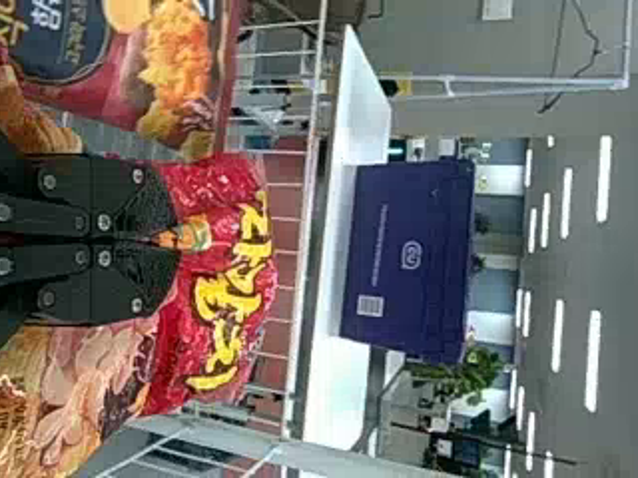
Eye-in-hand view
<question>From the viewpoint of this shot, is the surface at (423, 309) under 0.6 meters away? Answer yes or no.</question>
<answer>no</answer>
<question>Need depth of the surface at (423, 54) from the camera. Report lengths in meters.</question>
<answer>2.003</answer>
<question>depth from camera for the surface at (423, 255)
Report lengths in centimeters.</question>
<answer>111.9</answer>
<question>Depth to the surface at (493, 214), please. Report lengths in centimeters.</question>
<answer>819.6</answer>
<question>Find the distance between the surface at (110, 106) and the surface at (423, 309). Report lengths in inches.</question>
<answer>38.4</answer>
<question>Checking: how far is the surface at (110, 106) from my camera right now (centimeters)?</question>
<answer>24.0</answer>
